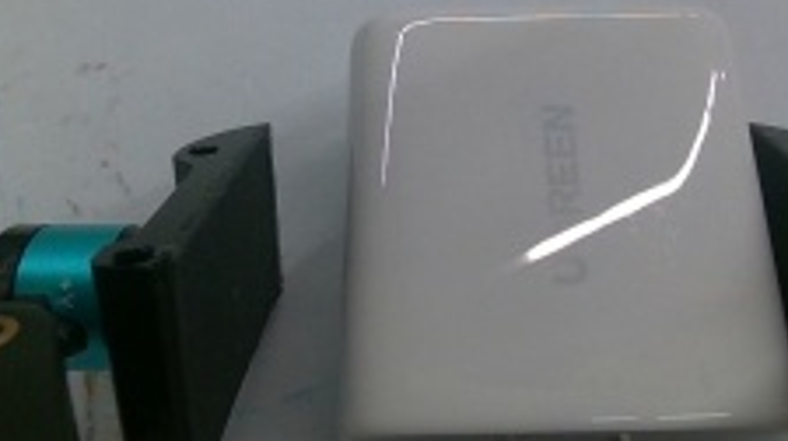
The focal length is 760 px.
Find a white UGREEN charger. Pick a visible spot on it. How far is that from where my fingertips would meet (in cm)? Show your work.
Where the fingertips would meet: pixel (503, 222), depth ≈ 11.4 cm
White UGREEN charger: pixel (565, 309), depth ≈ 7.1 cm
Forward = object depth − fingertip depth = 7.1 − 11.4 = -4.3 cm
Right of the fingertips ≈ 0.2 cm
Down from the fingertips ≈ 0.5 cm
Total distance = √(forward² + right² + down²) = √((-4.3)² + 0.2² + 0.5²) = 4.3 cm
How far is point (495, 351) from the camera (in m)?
0.069
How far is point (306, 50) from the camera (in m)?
0.122
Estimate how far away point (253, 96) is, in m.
0.119
